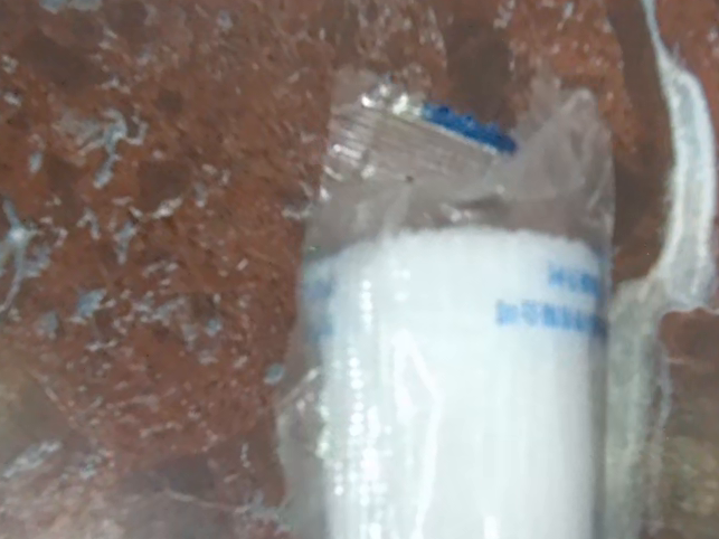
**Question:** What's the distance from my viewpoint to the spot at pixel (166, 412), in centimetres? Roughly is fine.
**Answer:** 11 cm

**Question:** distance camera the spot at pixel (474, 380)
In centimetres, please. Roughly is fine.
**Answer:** 7 cm

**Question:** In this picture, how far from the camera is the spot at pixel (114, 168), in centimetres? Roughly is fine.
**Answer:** 11 cm

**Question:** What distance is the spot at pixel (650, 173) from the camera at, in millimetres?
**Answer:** 102 mm

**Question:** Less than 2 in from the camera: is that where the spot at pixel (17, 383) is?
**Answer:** No

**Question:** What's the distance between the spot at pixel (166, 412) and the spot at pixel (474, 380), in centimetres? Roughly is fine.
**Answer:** 5 cm

